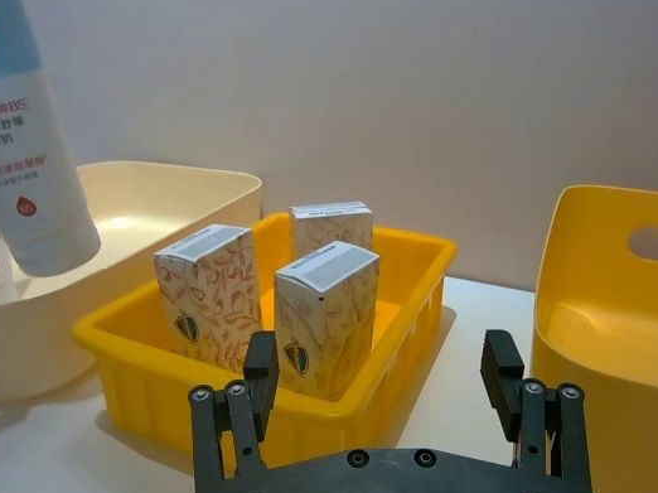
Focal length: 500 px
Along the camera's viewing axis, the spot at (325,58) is 498 millimetres out.
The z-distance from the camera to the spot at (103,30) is 604 millimetres.
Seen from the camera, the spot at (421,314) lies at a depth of 354 millimetres.
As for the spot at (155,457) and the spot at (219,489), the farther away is the spot at (155,457).
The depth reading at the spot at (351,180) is 536 millimetres.
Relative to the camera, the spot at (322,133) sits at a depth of 530 millimetres.
